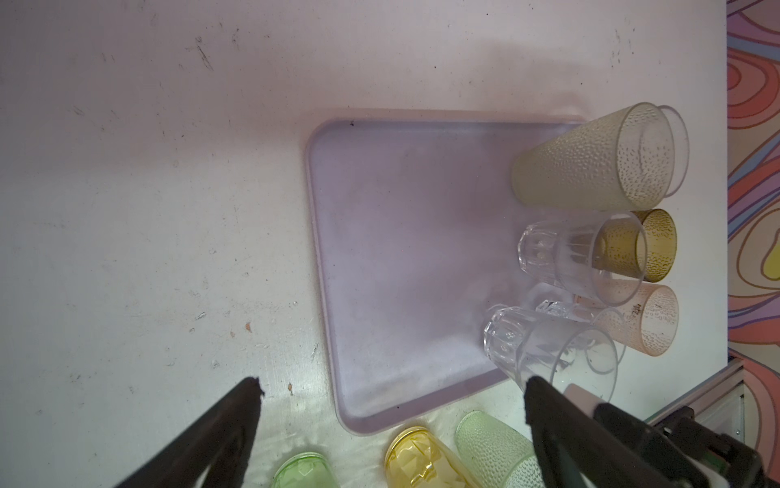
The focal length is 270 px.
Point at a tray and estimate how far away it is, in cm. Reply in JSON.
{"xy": [421, 219], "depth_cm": 27.3}
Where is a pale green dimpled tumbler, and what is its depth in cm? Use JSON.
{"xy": [494, 449], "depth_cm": 25.8}
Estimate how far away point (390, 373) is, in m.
0.27
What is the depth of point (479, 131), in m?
0.29
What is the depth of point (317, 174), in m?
0.23
